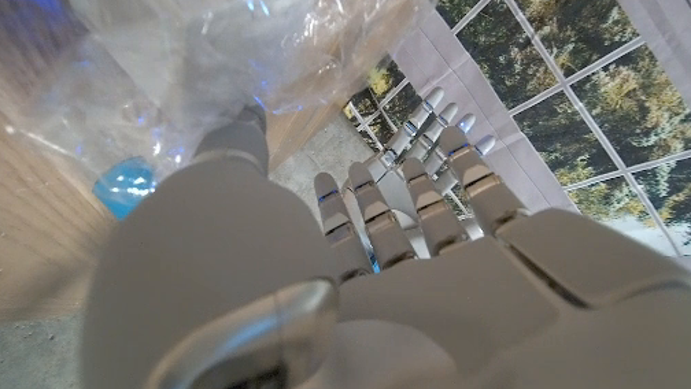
checking depth order, point (x=475, y=4) or the wrap at (x=122, y=186) nearer the camera?
wrap at (x=122, y=186)

In terms of distance from the camera, by what margin does point (x=562, y=25) exceed point (x=56, y=37) (cm)? Just the number.
36.3

Distance of point (x=335, y=121) from the lens (cm)? Just the number.
96.8

Distance from camera to point (x=34, y=17): does it exceed 20 cm?
Nope

